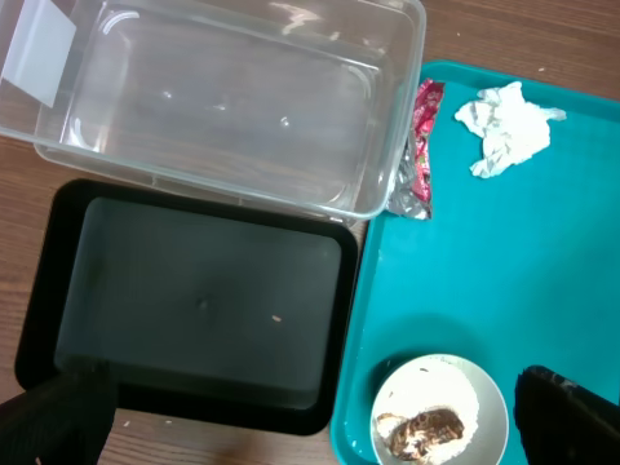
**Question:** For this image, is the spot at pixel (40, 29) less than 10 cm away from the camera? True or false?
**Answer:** false

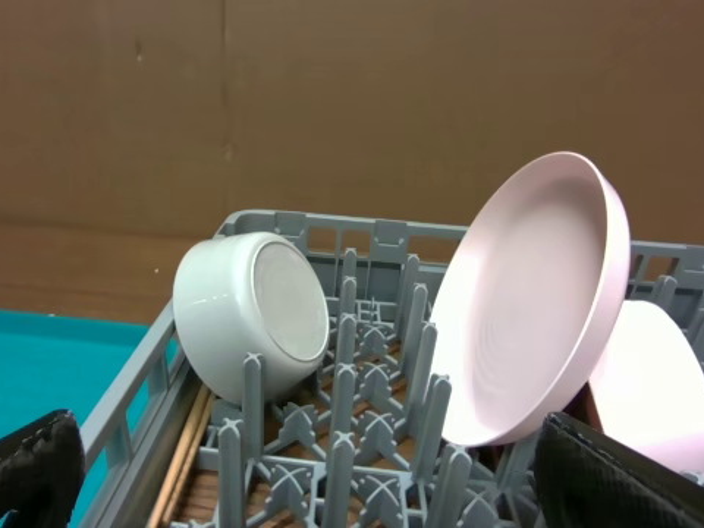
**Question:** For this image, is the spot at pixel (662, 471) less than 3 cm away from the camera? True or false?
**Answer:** false

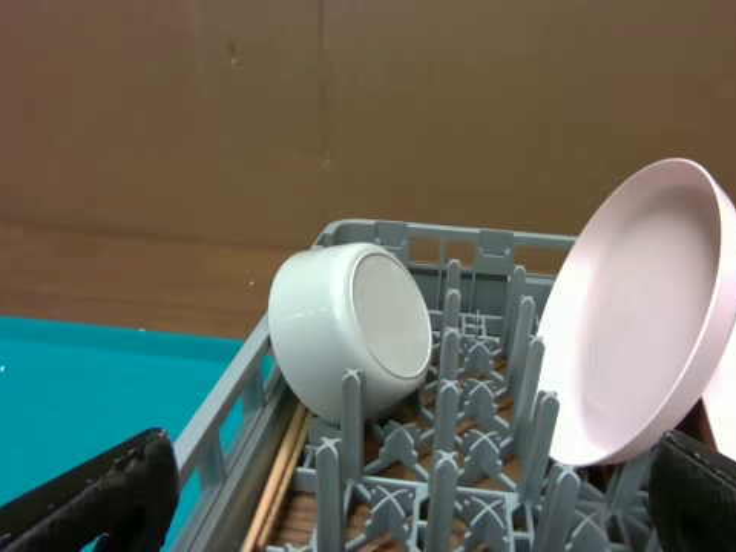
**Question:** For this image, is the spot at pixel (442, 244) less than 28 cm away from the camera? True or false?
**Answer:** false

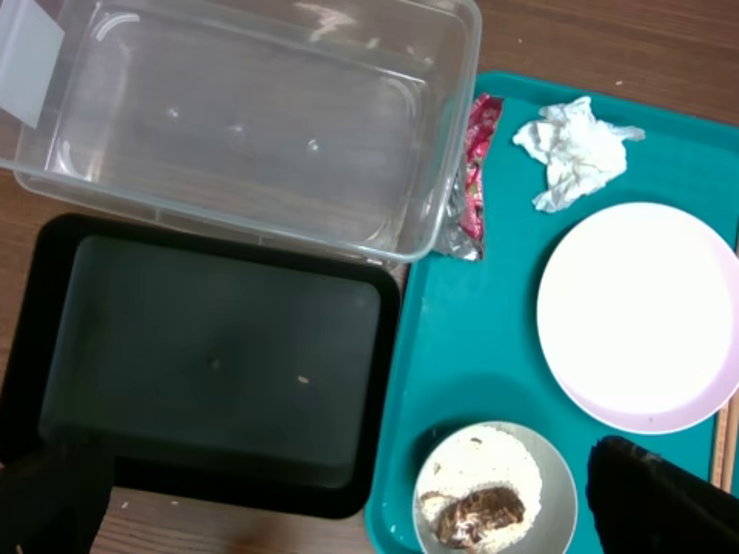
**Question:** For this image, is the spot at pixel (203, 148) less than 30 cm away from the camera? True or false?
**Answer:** false

